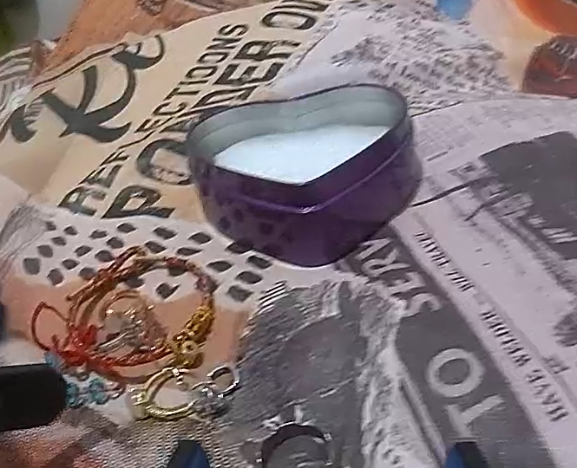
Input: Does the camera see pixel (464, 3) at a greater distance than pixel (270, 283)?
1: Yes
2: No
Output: 1: Yes
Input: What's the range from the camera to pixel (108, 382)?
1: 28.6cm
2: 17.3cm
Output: 2: 17.3cm
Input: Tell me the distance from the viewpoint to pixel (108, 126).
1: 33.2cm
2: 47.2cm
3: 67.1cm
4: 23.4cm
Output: 1: 33.2cm
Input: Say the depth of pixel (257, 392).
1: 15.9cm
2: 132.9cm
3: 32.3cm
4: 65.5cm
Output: 1: 15.9cm
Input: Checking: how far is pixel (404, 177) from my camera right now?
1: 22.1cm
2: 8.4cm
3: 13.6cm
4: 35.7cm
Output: 1: 22.1cm
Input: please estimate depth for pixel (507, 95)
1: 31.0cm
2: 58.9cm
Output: 1: 31.0cm
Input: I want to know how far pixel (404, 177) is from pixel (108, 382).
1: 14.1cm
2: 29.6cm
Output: 1: 14.1cm
